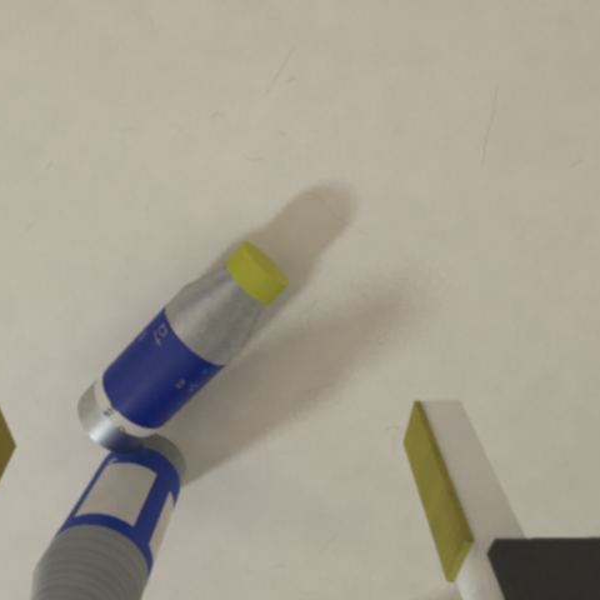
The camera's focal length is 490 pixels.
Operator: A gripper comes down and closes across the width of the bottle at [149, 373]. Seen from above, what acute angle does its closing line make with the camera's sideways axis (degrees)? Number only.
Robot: 43
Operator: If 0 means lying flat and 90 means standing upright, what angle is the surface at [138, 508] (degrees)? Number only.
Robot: 90
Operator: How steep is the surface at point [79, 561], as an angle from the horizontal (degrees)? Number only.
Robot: 66
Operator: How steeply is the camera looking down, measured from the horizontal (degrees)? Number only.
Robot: 73
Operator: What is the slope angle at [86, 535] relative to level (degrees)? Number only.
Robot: 90
